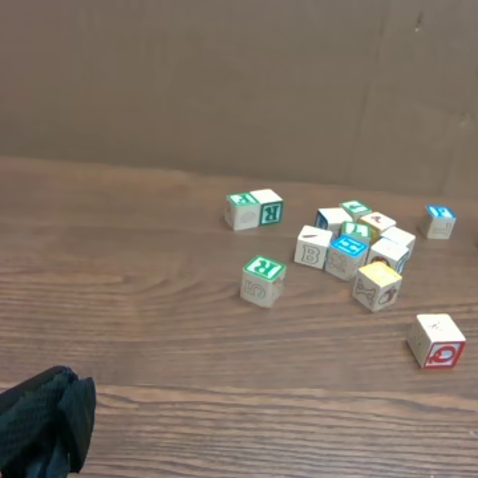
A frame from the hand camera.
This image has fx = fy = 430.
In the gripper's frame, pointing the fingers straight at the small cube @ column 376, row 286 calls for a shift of 77 mm to the right and 132 mm down.
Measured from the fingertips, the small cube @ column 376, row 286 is 295 mm away.
